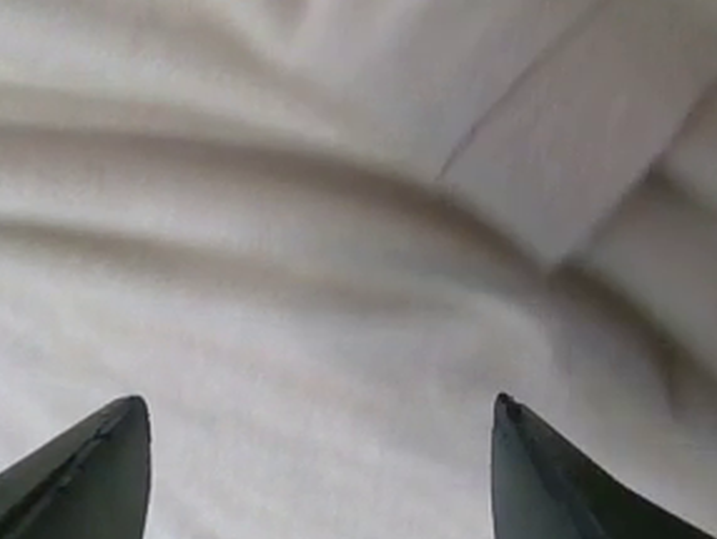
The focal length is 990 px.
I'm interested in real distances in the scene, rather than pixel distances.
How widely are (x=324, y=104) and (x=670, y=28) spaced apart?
0.055 meters

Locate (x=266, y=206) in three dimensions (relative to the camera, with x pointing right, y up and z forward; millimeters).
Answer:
(-16, 11, 169)

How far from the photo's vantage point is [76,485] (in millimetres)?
110

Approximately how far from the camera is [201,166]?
0.555ft

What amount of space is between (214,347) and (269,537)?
5.0 centimetres

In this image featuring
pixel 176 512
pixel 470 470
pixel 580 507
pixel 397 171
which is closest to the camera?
pixel 580 507

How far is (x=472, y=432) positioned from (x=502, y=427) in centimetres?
4.6

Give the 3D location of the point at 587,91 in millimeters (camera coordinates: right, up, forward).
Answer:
(27, 21, 118)

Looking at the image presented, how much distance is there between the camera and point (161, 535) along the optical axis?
0.225 meters

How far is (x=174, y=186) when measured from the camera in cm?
17.3

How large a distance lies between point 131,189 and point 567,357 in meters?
0.082

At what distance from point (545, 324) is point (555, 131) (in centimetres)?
5.2

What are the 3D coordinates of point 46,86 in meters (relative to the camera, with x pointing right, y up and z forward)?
(-0.054, 0.032, 0.171)

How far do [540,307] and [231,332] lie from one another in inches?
2.34

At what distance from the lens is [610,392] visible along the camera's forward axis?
16.6 centimetres

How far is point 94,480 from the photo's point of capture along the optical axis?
11.7 cm

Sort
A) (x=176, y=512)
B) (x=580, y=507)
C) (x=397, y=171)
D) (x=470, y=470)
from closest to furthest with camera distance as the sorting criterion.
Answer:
(x=580, y=507)
(x=397, y=171)
(x=470, y=470)
(x=176, y=512)

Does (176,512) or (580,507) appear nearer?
(580,507)

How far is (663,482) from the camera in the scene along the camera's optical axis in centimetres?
17.3

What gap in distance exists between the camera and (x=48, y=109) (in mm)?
173

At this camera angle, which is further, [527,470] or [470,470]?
[470,470]

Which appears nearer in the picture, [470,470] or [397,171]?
[397,171]

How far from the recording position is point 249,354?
18.8 centimetres
